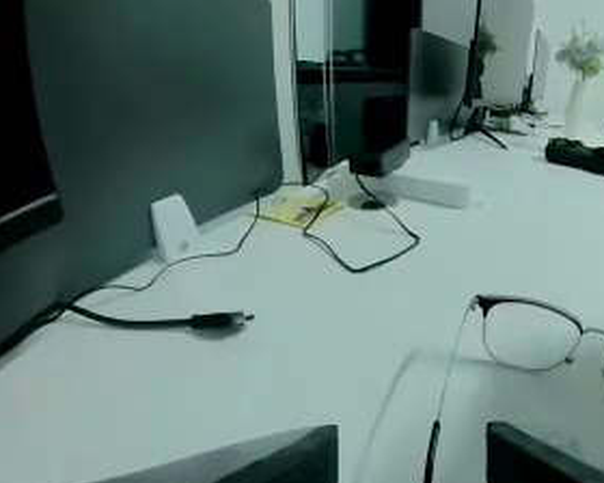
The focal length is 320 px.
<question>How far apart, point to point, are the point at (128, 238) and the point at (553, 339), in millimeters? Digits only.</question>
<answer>367</answer>
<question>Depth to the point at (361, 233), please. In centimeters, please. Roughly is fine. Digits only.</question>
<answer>34</answer>
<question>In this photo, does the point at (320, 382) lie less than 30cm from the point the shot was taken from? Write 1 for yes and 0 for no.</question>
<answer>1</answer>
